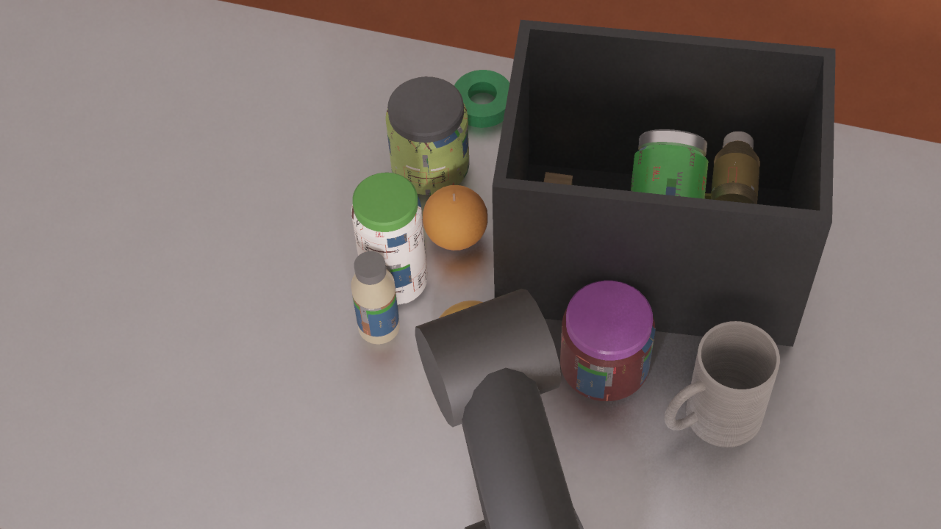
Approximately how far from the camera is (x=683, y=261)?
4.583 ft

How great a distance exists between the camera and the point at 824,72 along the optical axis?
1.402 m

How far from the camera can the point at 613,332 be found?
1401 mm

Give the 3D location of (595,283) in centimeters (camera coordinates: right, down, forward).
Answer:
(11.9, 1.9, 143.0)

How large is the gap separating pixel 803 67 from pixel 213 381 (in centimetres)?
65.2

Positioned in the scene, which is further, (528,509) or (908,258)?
(908,258)

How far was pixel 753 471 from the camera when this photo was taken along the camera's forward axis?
1.424m

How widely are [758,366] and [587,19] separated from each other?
2.554ft

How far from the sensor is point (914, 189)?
159.5cm

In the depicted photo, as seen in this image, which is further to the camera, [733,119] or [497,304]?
[733,119]

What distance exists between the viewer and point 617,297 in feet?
4.664

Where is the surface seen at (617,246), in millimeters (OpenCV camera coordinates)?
(136, -17, 1392)

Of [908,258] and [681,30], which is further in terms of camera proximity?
[681,30]

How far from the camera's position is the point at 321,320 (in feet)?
5.006

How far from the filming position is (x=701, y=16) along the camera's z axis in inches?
78.46

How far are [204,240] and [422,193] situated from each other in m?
0.236

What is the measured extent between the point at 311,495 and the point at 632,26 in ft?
2.978

